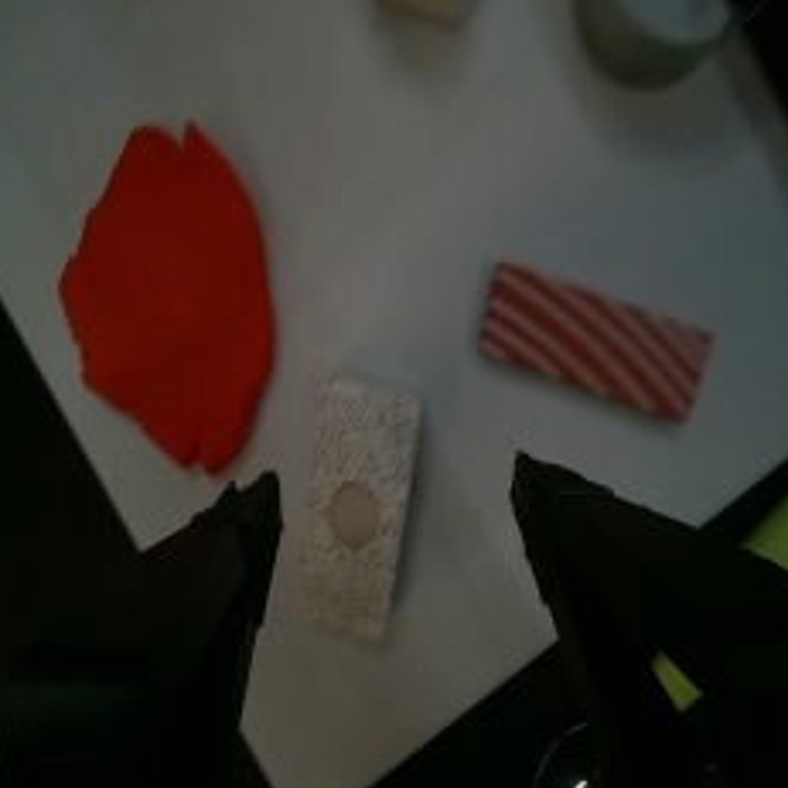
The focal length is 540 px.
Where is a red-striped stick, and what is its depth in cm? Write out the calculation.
Position in the image: (598, 342)
Opposite edges: (487, 307), (700, 381)
Span in the image = √((700 − 487)² + (381 − 307)²) = 225 px
True span ≈ 7.6 cm
Distance = focal length × true span / span in the image = 540 × 7.6 / 225 = 18.2 cm
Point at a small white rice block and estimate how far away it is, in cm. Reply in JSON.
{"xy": [353, 506], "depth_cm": 19.8}
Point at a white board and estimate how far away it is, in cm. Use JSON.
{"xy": [445, 199], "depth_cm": 20.0}
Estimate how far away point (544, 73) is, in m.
0.19
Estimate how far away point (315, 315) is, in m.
0.21
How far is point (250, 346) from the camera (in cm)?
20.8
